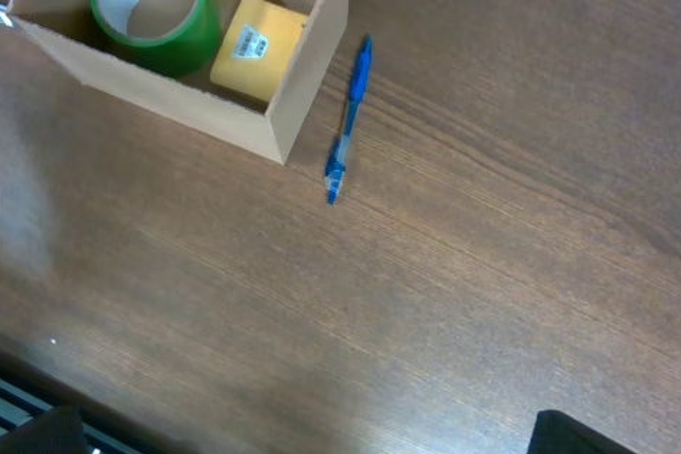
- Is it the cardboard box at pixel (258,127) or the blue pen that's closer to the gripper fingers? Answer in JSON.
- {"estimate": "cardboard box"}
